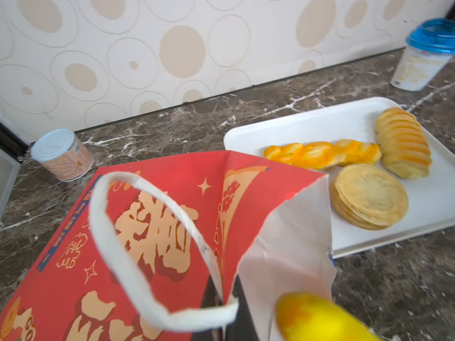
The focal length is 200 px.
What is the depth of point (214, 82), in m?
0.532
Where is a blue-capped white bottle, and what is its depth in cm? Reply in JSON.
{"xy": [440, 39], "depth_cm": 39.5}
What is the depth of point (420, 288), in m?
0.259
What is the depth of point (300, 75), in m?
0.548
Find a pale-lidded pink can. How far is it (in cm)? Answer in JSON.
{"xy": [59, 150], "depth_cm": 36.5}
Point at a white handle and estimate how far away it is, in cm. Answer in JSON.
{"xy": [190, 320], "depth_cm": 6.6}
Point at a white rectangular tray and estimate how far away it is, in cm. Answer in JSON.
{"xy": [452, 198], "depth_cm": 31.8}
